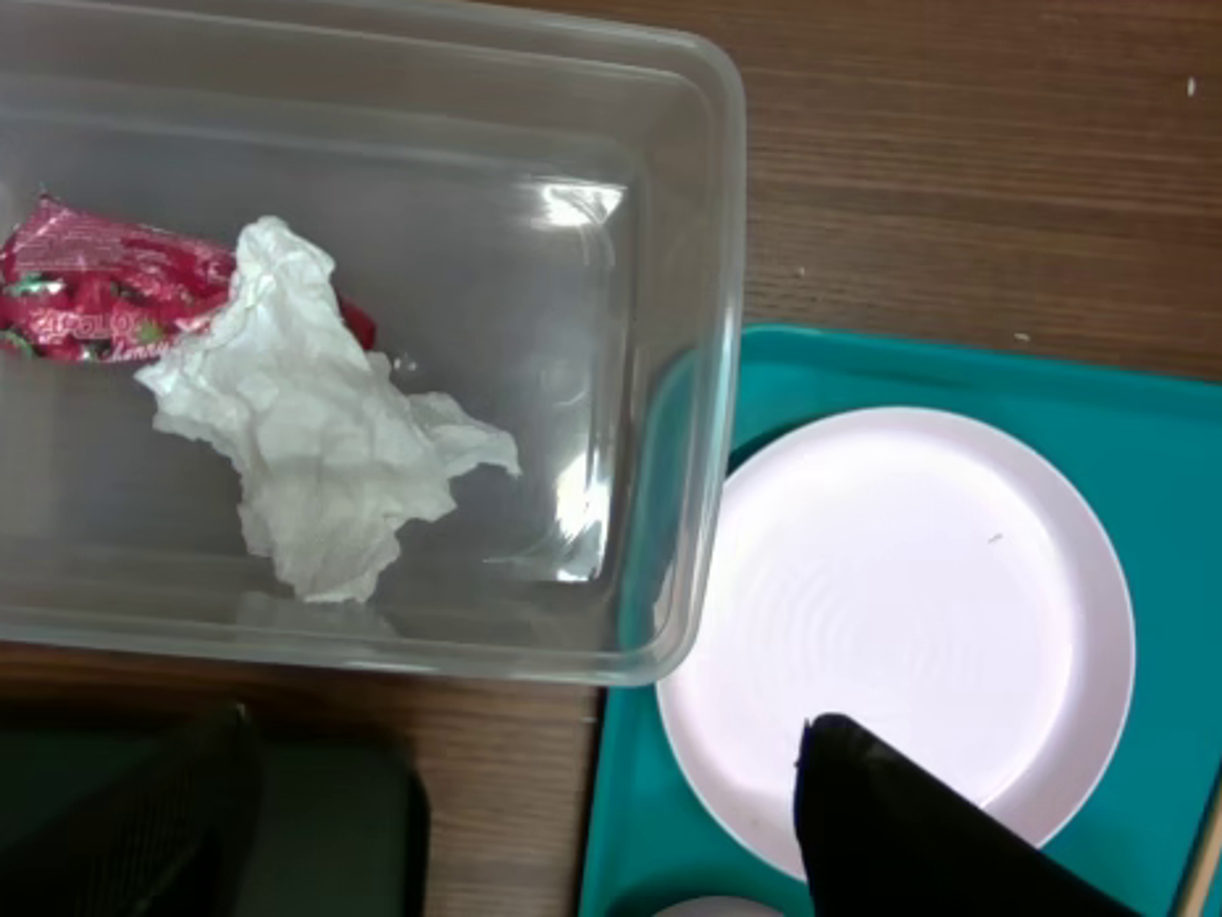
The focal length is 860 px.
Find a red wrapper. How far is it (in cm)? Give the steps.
Position in the image: (114, 287)
Endpoints: (80, 359), (120, 221)
Apparent size = sqrt((120 - 80)**2 + (359 - 221)**2) = 144 px
Physical size ~ 5.0 cm
Distance = focal length * physical size / apparent size = 860 * 5.0 / 144 = 29.9 cm
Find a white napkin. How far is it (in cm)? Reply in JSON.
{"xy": [348, 447], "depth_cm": 29.2}
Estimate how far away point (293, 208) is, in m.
0.331
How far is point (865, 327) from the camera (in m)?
0.345
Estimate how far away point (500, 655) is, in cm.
24.1
